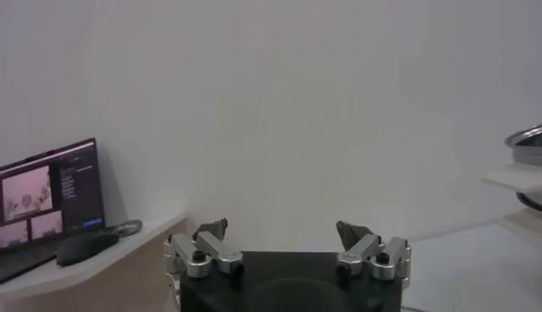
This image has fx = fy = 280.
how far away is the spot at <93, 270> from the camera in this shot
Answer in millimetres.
Approximately 428 mm.
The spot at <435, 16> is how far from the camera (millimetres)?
About 582 mm from the camera.
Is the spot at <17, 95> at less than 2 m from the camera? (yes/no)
yes
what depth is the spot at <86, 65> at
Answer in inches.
30.1 in from the camera.
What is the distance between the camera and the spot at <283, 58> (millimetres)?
The depth is 654 mm.
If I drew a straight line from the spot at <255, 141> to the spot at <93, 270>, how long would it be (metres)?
0.411 m or so.
